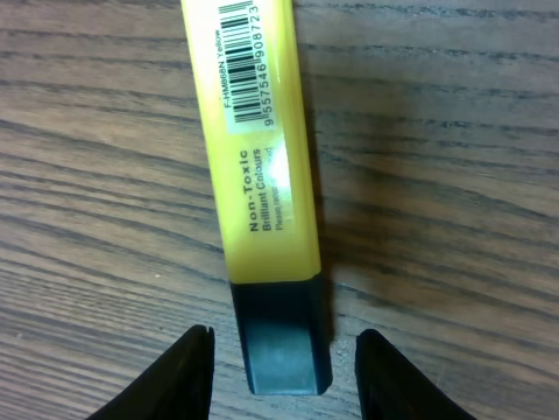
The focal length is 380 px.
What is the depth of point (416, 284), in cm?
10.6
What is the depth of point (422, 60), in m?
0.092
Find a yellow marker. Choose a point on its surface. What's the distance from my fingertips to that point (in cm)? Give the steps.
Where the fingertips would meet: at (286, 347), depth ≈ 9.5 cm
Yellow marker: at (240, 30), depth ≈ 8.5 cm
Ahead = object depth − fingertip depth = 8.5 − 9.5 = -1.0 cm
Right of the fingertips ≈ -1.0 cm
Down from the fingertips ≈ -7.5 cm
Total distance = √(ahead² + right² + down²) = √((-1.0)² + (-1.0)² + (-7.5)²) = 7.6 cm
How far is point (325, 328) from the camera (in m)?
0.103
